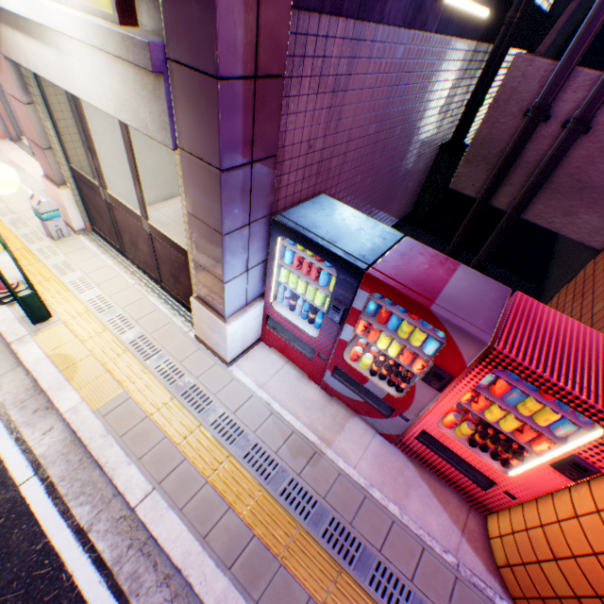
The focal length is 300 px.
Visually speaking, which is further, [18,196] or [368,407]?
[18,196]

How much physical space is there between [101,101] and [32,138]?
2.94 m

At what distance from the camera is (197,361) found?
4.11 meters

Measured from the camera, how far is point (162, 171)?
20.9 feet

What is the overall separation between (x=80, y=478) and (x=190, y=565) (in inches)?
59.0

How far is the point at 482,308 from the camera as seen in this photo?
2.56m

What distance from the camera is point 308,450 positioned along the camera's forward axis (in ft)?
11.6

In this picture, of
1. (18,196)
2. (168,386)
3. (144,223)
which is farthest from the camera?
(18,196)

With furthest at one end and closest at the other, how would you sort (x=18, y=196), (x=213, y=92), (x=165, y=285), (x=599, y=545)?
(x=18, y=196) → (x=165, y=285) → (x=599, y=545) → (x=213, y=92)

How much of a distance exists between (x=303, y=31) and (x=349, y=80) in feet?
3.11

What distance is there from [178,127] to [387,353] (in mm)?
2793

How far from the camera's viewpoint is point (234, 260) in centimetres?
308

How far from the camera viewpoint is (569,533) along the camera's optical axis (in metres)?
2.38

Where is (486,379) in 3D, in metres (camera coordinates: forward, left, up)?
(2.62, -1.60, -0.68)

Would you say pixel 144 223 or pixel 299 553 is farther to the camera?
pixel 144 223

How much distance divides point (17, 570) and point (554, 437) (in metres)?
4.74

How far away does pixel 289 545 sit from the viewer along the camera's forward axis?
2889 millimetres

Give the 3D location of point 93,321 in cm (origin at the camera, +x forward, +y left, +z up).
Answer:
(430, 297, -28)

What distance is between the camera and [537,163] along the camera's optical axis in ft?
16.2

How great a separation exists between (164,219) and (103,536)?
534cm

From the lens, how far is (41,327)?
13.5ft

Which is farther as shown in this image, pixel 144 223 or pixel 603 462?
pixel 144 223

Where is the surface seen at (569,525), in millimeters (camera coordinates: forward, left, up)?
(2387, -2114, -1764)
